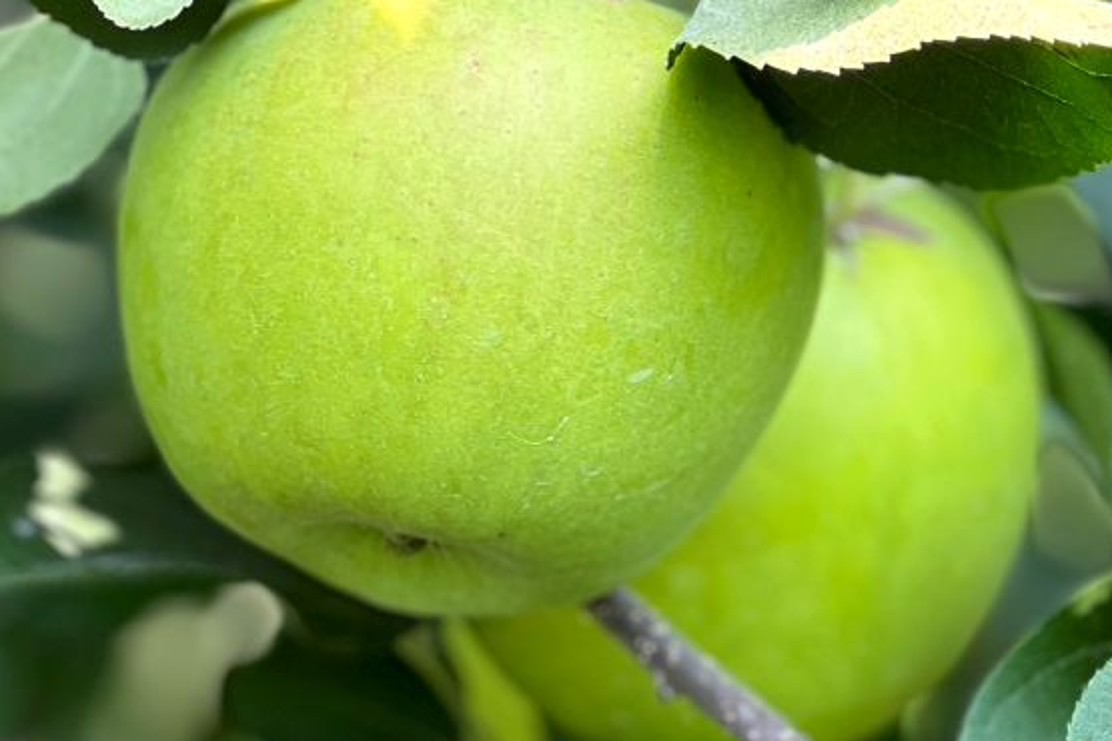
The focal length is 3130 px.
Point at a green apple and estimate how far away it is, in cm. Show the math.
Pixel: (463, 281)
Edges: (121, 245), (806, 317)
Size in pixels = √((806 - 121)² + (317 - 245)²) = 689 px
Actual size ≈ 6.8 cm
Distance = focal length · actual size / size in pixels = 3130 · 6.8 / 689 = 30.9 cm
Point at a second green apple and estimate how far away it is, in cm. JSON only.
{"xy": [836, 505], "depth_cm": 37.0}
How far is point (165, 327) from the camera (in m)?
0.320
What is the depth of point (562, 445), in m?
0.306
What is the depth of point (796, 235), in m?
0.321
